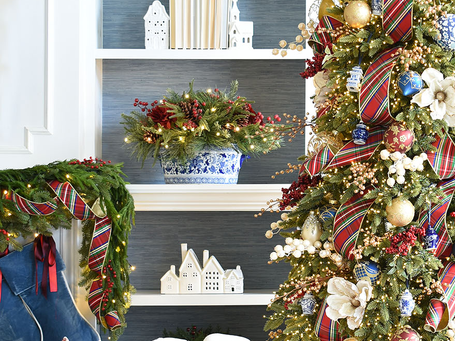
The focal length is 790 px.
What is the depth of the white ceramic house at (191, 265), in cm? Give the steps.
Edge pixels: (185, 244), (186, 293)
Real span: about 20.9 cm
Apparent span = sqrt((186 - 185)^2 + (293 - 244)^2) = 49 px
Depth = focal length * real span / apparent span = 790 * 20.9 / 49 = 337.0 cm
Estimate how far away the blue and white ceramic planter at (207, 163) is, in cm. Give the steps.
Edge pixels: (160, 162), (242, 163)
Real span: about 34.8 cm
Apparent span = sqrt((242 - 160)^2 + (163 - 162)^2) = 82 px
Depth = focal length * real span / apparent span = 790 * 34.8 / 82 = 335.3 cm
